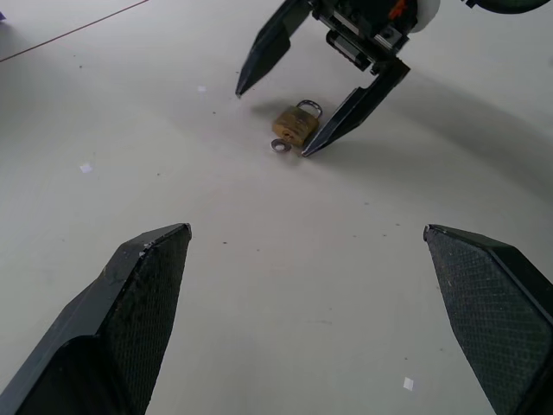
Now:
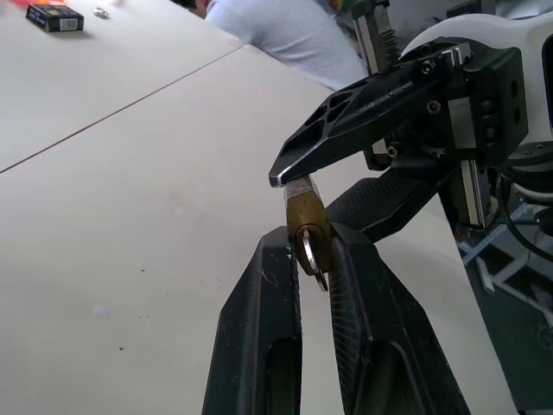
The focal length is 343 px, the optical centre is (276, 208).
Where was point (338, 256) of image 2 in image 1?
on the gripper
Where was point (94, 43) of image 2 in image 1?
out of view
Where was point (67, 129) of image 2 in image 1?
out of view
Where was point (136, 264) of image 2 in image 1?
[231, 72]
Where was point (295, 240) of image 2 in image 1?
on the gripper
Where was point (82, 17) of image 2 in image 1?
out of view
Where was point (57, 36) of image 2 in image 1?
out of view
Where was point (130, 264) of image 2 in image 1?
[226, 71]
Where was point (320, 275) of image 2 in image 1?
on the gripper
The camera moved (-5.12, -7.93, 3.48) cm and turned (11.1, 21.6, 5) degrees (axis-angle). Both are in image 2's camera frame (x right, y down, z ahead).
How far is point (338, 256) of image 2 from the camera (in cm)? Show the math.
In image 1: it moves with the camera, so can't triangulate
Depth: about 8.1 cm
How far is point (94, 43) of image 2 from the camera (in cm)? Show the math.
In image 1: out of view, so can't triangulate
Depth: about 37.8 cm
